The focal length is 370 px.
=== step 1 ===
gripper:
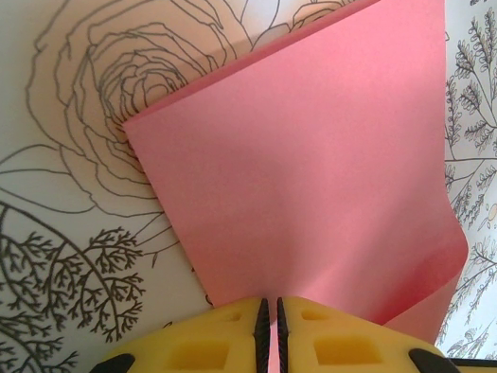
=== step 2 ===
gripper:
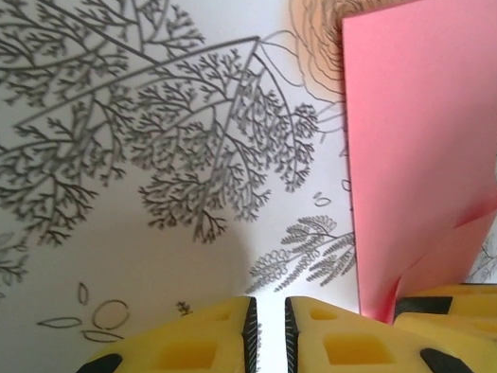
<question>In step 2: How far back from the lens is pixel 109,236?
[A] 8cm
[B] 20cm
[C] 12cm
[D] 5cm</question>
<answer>A</answer>
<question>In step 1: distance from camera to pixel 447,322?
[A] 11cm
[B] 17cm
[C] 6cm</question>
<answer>B</answer>
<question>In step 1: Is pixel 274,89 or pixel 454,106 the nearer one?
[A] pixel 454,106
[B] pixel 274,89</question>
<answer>B</answer>
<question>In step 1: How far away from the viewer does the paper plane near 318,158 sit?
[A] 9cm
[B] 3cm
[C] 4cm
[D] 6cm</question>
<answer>A</answer>
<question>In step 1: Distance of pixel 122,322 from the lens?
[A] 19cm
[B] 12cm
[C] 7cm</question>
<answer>C</answer>
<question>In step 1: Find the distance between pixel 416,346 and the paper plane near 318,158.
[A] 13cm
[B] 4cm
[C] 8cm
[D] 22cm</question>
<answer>B</answer>
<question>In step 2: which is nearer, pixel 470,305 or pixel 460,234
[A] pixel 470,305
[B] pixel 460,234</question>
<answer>A</answer>
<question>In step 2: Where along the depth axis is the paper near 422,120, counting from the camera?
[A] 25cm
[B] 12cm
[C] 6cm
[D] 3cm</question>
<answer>B</answer>
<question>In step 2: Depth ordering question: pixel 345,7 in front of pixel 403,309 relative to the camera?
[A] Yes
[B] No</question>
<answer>A</answer>
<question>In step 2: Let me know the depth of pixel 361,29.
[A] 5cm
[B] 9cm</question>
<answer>B</answer>
